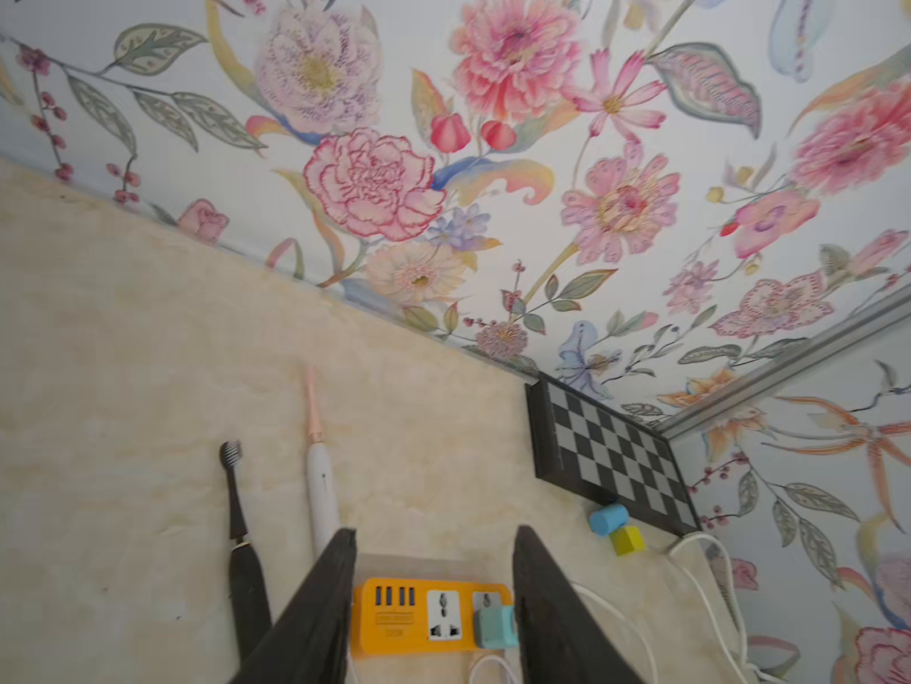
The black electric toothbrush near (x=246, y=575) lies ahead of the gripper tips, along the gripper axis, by 4.5 inches.
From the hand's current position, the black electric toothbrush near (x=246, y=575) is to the left.
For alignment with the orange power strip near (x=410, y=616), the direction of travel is left.
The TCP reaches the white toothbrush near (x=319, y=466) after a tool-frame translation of 4.4 inches to the left, 7.0 inches down and 8.1 inches forward.
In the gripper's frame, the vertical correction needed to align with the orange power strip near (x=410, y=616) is 10.0 inches down.
